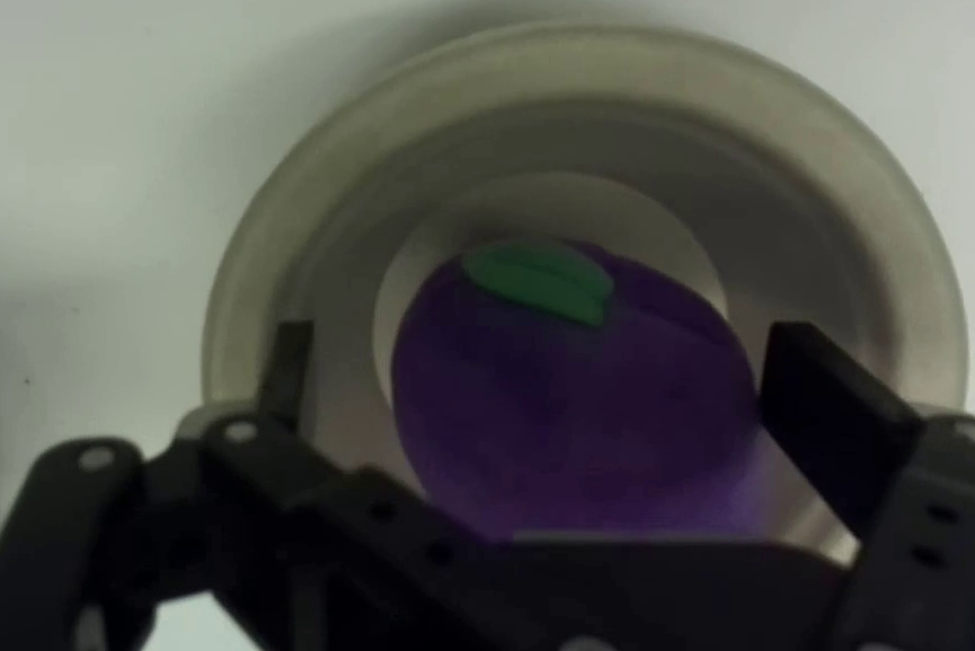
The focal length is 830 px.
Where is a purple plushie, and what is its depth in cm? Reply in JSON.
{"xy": [581, 423], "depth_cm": 14.9}
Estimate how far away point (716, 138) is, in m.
0.166
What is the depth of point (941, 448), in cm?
11.1
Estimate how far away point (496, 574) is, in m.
0.081
